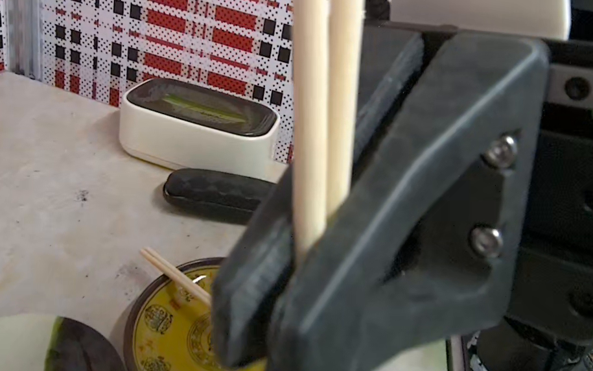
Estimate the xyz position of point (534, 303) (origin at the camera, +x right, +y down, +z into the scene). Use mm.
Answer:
(62, 28, 117)

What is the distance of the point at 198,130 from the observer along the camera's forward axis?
0.520 m

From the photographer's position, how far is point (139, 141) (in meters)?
0.544

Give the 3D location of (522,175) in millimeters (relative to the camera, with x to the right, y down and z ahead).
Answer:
(50, -2, 96)

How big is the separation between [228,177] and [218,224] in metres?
0.052

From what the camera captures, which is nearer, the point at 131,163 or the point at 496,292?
the point at 496,292

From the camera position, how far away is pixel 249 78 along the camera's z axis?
682mm

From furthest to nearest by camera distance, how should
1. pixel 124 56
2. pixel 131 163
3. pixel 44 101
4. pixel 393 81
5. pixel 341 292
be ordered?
1. pixel 124 56
2. pixel 44 101
3. pixel 131 163
4. pixel 393 81
5. pixel 341 292

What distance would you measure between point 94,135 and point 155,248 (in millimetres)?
229

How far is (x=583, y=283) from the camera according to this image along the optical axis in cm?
10.9

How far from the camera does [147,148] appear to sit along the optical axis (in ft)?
1.792

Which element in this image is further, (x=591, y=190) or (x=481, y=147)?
(x=591, y=190)

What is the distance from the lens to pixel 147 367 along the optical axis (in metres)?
0.341

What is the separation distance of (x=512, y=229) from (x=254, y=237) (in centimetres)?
6.4

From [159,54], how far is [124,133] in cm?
20.5

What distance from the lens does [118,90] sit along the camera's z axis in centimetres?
74.7

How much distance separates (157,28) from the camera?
0.682 meters

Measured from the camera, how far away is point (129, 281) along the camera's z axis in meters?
0.409

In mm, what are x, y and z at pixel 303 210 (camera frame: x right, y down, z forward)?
(1, 3, 69)

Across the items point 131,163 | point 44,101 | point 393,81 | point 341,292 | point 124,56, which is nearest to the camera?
point 341,292

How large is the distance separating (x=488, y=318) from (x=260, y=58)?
1.980 feet

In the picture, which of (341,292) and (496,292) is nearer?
(341,292)
